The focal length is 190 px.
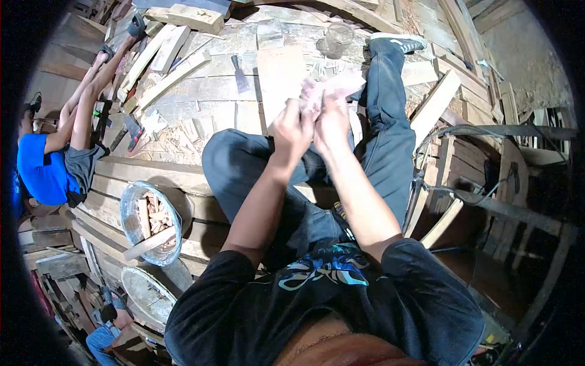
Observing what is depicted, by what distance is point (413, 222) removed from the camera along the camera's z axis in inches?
28.25

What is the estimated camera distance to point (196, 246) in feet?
1.90

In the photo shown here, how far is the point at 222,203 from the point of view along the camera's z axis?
1.405 feet

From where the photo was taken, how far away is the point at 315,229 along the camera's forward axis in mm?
432

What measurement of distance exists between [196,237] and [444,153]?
108.4 cm

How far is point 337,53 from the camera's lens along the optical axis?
24.02 inches

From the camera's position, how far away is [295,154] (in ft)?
1.14

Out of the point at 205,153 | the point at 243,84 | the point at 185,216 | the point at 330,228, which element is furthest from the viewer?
the point at 243,84

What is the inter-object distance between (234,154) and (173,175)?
314 mm

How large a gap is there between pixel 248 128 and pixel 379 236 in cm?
56.0

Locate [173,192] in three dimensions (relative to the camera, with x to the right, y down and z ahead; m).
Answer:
(-0.402, 0.042, 0.498)

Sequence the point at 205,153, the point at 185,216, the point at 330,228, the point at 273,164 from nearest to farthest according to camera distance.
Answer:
the point at 273,164 → the point at 205,153 → the point at 330,228 → the point at 185,216

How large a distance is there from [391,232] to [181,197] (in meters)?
0.60

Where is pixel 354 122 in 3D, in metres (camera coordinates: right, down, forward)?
(0.179, -0.184, 0.568)

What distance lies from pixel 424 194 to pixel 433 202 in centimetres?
6.2

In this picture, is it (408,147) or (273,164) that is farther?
(408,147)

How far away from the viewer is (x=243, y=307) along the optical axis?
7.62 inches

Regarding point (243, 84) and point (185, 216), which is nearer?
point (185, 216)

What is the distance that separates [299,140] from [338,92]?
0.12 metres

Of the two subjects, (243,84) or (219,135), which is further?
(243,84)

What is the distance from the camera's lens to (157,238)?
1.353ft

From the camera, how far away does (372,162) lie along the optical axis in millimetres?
482

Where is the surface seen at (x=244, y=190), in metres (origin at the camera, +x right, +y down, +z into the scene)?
(-0.126, 0.024, 0.415)
